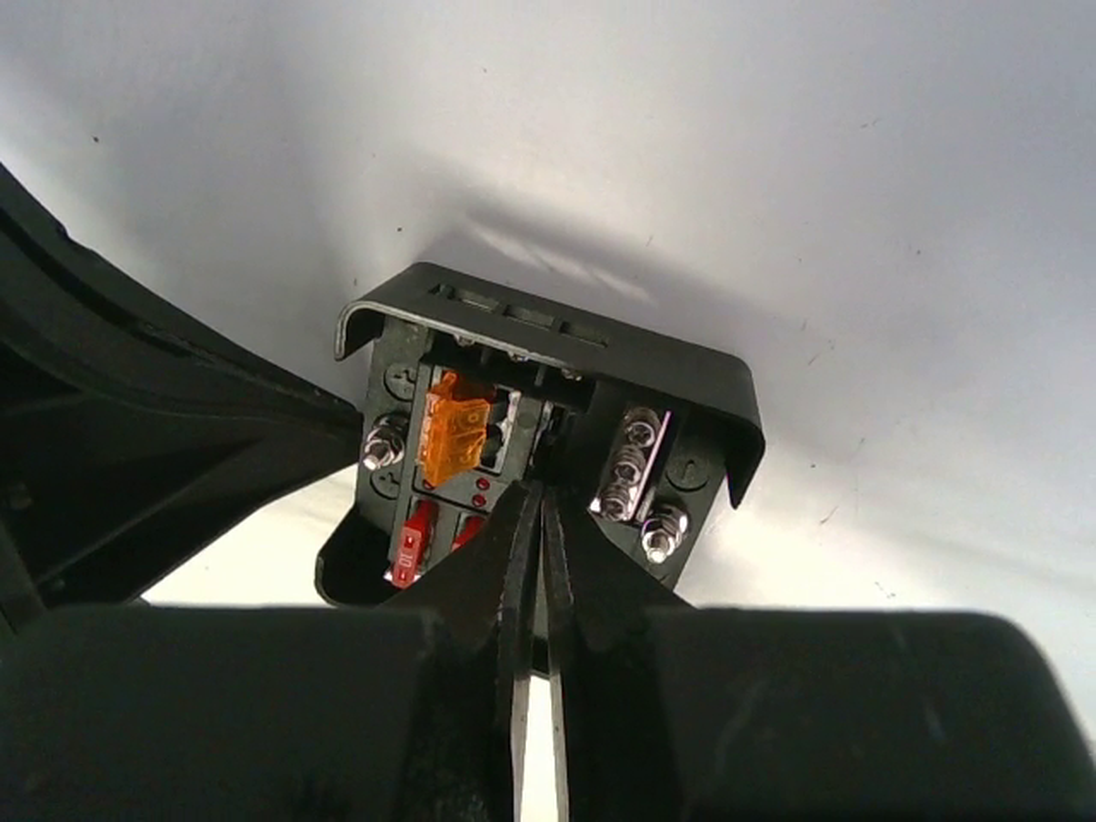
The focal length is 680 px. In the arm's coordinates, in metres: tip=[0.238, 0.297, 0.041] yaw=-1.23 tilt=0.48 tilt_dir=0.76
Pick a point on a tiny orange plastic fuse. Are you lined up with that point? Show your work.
Tiny orange plastic fuse: pixel (458, 403)
Where the gripper would land: (555, 436)
Gap right in the image ≈ -0.012 m
Gap up in the image ≈ 0.026 m
Image right, in the arm's axes = (cos(yaw), sin(yaw)) = (cos(-1.23), sin(-1.23)) = (0.334, -0.942)
Image up, in the arm's axes = (-sin(yaw), cos(yaw)) = (0.942, 0.334)
Move = gap right × image right + gap up × image up = -0.012 × (0.334, -0.942) + 0.026 × (0.942, 0.334) = (0.020, 0.020) m
New position = tip + move = (0.238, 0.297) + (0.020, 0.020) = (0.258, 0.317) m
Distance to move = √(0.020² + 0.020²) = 0.028 m
Lined up (within 0.02 m)? 0.028 ≥ 0.02, so no
